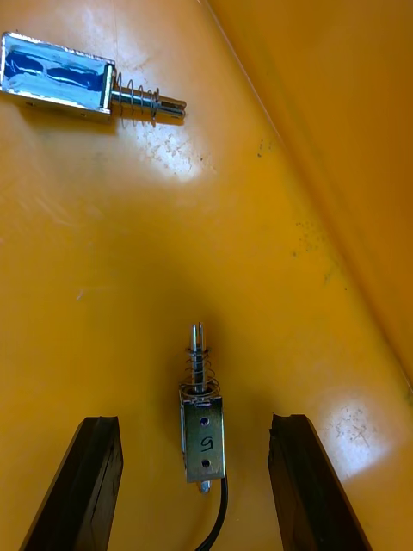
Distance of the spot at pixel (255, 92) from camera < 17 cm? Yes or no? yes
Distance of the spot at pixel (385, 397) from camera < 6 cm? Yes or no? no
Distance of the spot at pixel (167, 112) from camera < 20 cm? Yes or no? yes
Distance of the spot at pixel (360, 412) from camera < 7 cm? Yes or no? no
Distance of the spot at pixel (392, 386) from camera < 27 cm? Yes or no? yes
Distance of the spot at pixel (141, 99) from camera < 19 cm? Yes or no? yes
